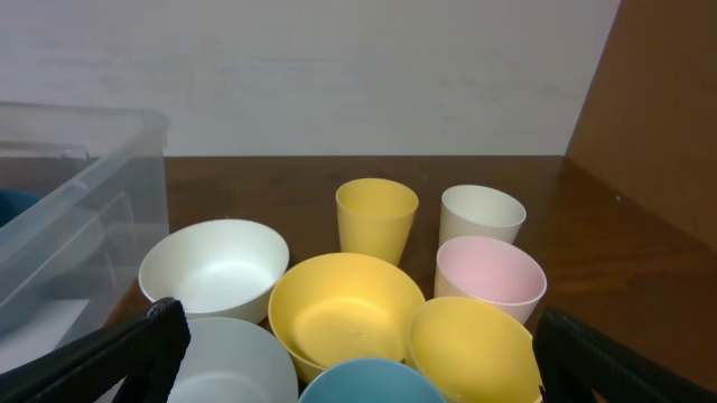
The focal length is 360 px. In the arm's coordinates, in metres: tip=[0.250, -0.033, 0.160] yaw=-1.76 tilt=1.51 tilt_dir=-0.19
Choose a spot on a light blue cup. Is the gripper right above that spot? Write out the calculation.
Light blue cup: pixel (366, 380)
Where the gripper would land: below the picture
Offset right in the picture: about 0.008 m
Offset up in the picture: about 0.059 m
Picture right, in the arm's axes = (cos(yaw), sin(yaw)) = (cos(-1.76), sin(-1.76)) = (-0.188, -0.982)
Picture up, in the arm's axes = (-sin(yaw), cos(yaw)) = (0.982, -0.188)
Move = offset right * picture right + offset up * picture up = 0.008 * (-0.188, -0.982) + 0.059 * (0.982, -0.188) = (0.056, -0.019) m
Goal = tip + move = (0.250, -0.033) + (0.056, -0.019) = (0.306, -0.052) m
Length of the move = sqrt(0.056^2 + (-0.019)^2) = 0.059 m
Lined up (within 0.02 m)? 0.059 >= 0.02, so no
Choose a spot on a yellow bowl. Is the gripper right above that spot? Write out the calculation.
Yellow bowl: pixel (344, 301)
Where the gripper would land: below the picture
Offset right in the picture: about -0.007 m
Offset up in the picture: about 0.183 m
Picture right, in the arm's axes = (cos(yaw), sin(yaw)) = (cos(-1.76), sin(-1.76)) = (-0.188, -0.982)
Picture up, in the arm's axes = (-sin(yaw), cos(yaw)) = (0.982, -0.188)
Move = offset right * picture right + offset up * picture up = -0.007 * (-0.188, -0.982) + 0.183 * (0.982, -0.188) = (0.181, -0.028) m
Goal = tip + move = (0.250, -0.033) + (0.181, -0.028) = (0.431, -0.061) m
Length of the move = sqrt(0.181^2 + (-0.028)^2) = 0.183 m
Lined up (within 0.02 m)? 0.183 >= 0.02, so no
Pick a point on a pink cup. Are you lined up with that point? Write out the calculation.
Pink cup: pixel (489, 272)
Where the gripper would land: below the picture
Offset right in the picture: about 0.115 m
Offset up in the picture: about 0.175 m
Picture right, in the arm's axes = (cos(yaw), sin(yaw)) = (cos(-1.76), sin(-1.76)) = (-0.188, -0.982)
Picture up, in the arm's axes = (-sin(yaw), cos(yaw)) = (0.982, -0.188)
Move = offset right * picture right + offset up * picture up = 0.115 * (-0.188, -0.982) + 0.175 * (0.982, -0.188) = (0.150, -0.146) m
Goal = tip + move = (0.250, -0.033) + (0.150, -0.146) = (0.400, -0.179) m
Length of the move = sqrt(0.150^2 + (-0.146)^2) = 0.209 m
Lined up (within 0.02 m)? 0.209 >= 0.02, so no
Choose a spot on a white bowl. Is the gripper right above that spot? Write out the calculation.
White bowl: pixel (215, 266)
Where the gripper would land: below the picture
Offset right in the picture: about -0.134 m
Offset up in the picture: about 0.216 m
Picture right, in the arm's axes = (cos(yaw), sin(yaw)) = (cos(-1.76), sin(-1.76)) = (-0.188, -0.982)
Picture up, in the arm's axes = (-sin(yaw), cos(yaw)) = (0.982, -0.188)
Move = offset right * picture right + offset up * picture up = -0.134 * (-0.188, -0.982) + 0.216 * (0.982, -0.188) = (0.237, 0.091) m
Goal = tip + move = (0.250, -0.033) + (0.237, 0.091) = (0.487, 0.058) m
Length of the move = sqrt(0.237^2 + 0.091^2) = 0.254 m
Lined up (within 0.02 m)? 0.254 >= 0.02, so no
